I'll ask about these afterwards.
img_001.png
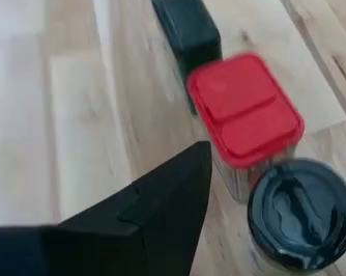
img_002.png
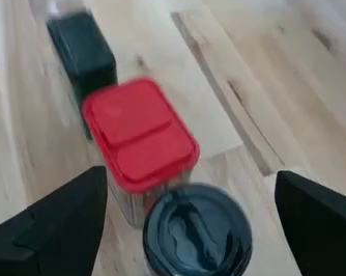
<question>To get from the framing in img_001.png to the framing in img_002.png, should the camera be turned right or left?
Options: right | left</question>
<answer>right</answer>
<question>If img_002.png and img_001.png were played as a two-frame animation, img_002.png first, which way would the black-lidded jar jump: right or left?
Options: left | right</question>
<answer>right</answer>
